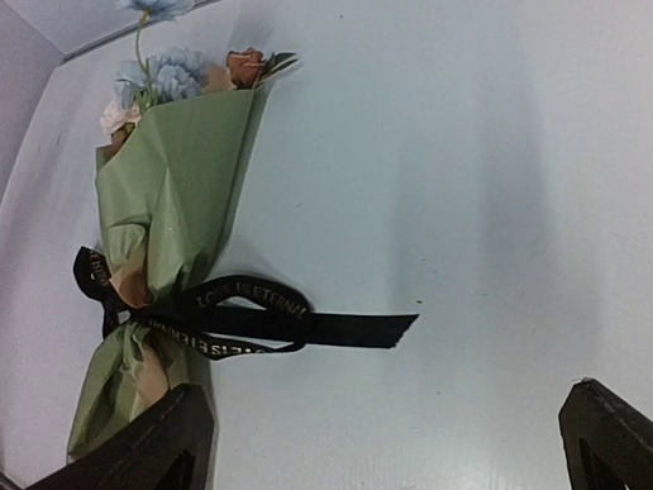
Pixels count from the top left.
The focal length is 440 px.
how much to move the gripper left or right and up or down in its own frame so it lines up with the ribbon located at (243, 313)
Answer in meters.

You'd move 0.119 m left and 0.151 m down.

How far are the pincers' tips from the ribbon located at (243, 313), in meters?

My estimate: 0.275 m.

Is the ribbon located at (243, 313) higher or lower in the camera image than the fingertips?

In the camera image, the ribbon located at (243, 313) appears higher than the fingertips.

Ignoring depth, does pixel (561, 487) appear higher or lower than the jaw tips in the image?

Pixel (561, 487) is lower in the image.

